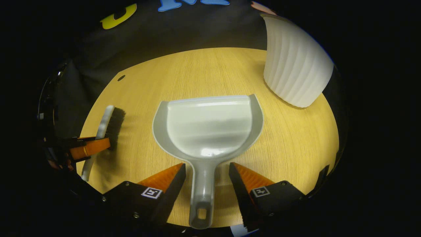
Query: What's the camera's distance to the dustpan at (208, 130)? Answer in a sentence.
Result: The camera's distance to the dustpan at (208, 130) comes out to 18.9 cm.
Query: What's the camera's distance to the point at (177, 139)? Answer in a sentence.
Result: The camera's distance to the point at (177, 139) comes out to 18.5 cm.
Query: What's the camera's distance to the point at (247, 176)? Answer in a sentence.
Result: The camera's distance to the point at (247, 176) comes out to 10.4 cm.
Query: What's the camera's distance to the point at (213, 137)? Answer in a sentence.
Result: The camera's distance to the point at (213, 137) comes out to 18.3 cm.
Query: What's the camera's distance to the point at (166, 177)? Answer in a sentence.
Result: The camera's distance to the point at (166, 177) comes out to 10.0 cm.
Query: What's the camera's distance to the point at (227, 152)? Answer in a sentence.
Result: The camera's distance to the point at (227, 152) comes out to 17.2 cm.
